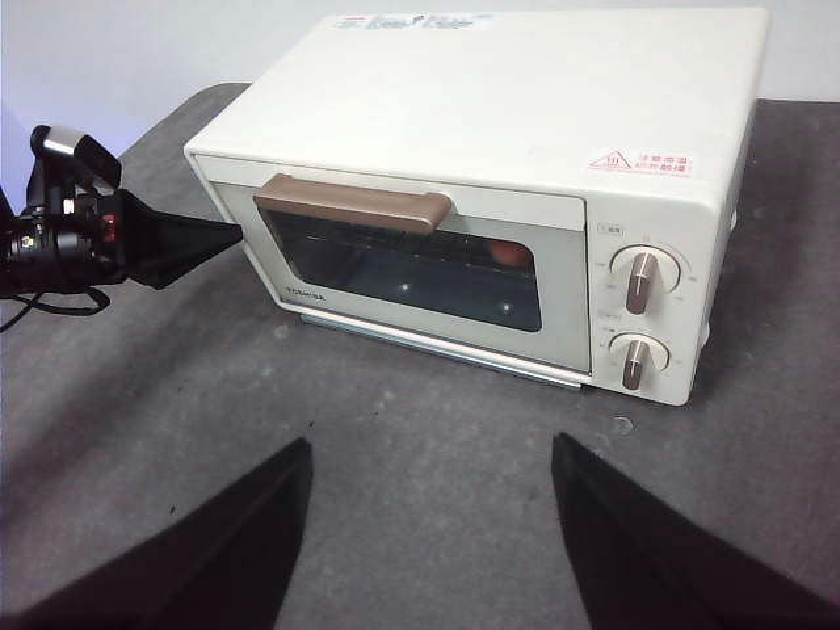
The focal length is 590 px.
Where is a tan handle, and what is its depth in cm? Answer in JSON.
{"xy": [365, 206], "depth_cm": 35.7}
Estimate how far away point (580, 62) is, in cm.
39.0
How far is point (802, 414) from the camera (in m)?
0.413
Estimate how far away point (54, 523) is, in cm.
48.1
